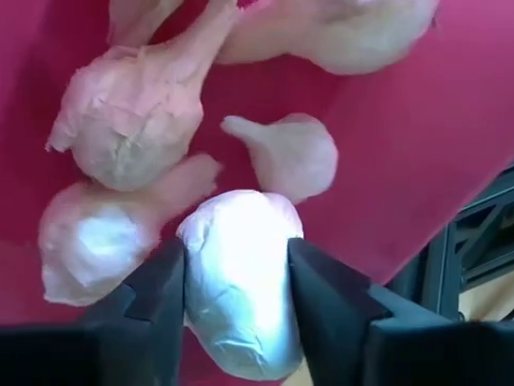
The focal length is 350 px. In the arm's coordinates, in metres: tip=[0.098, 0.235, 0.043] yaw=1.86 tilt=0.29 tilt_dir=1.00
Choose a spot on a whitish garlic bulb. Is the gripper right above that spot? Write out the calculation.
Whitish garlic bulb: at (243, 290)
Spot straight below the gripper: (244, 252)
Offset right in the picture ≈ -0.007 m
Offset up in the picture ≈ 0.009 m (as if seen from straight overhead; perspective puts the point's pixel below the landing spot)
Picture right, in the arm's axes = (cos(yaw), sin(yaw)) = (cos(1.86), sin(1.86)) = (-0.285, 0.958)
Picture up, in the arm's axes = (-sin(yaw), cos(yaw)) = (-0.958, -0.285)
Move = offset right · picture right + offset up · picture up = -0.007 · (-0.285, 0.958) + 0.009 · (-0.958, -0.285) = (-0.007, -0.009) m
Goal = tip + move = (0.098, 0.235) + (-0.007, -0.009) = (0.091, 0.226) m
Distance to move = √((-0.007)² + (-0.009)²) = 0.011 m
Lined up (within 0.02 m)? 0.011 < 0.02, so yes
